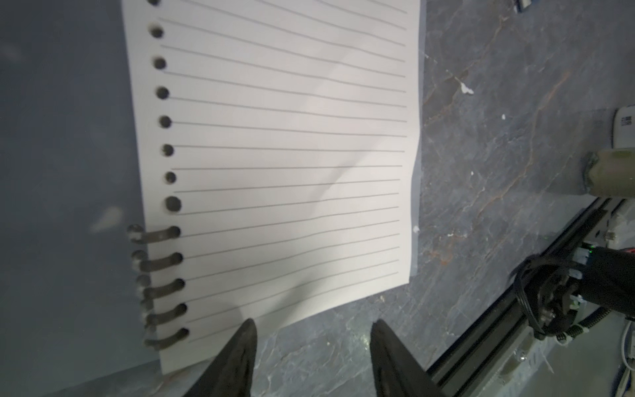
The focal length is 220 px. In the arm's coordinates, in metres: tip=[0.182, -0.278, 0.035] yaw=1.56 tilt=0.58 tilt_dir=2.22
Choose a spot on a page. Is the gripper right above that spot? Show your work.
Page: at (276, 100)
Spot straight below the gripper: (292, 294)
Gap right in the image: about -0.006 m
Gap up in the image: about 0.093 m
Image right, in the arm's axes = (cos(yaw), sin(yaw)) = (cos(1.56), sin(1.56)) = (0.011, 1.000)
Image up, in the arm's axes = (-sin(yaw), cos(yaw)) = (-1.000, 0.011)
Move = gap right * image right + gap up * image up = -0.006 * (0.011, 1.000) + 0.093 * (-1.000, 0.011) = (-0.093, -0.005) m
New position = tip + move = (0.182, -0.278) + (-0.093, -0.005) = (0.089, -0.283) m
Distance to move = sqrt((-0.093)^2 + (-0.005)^2) = 0.093 m
Lined up (within 0.02 m)? 0.093 >= 0.02, so no
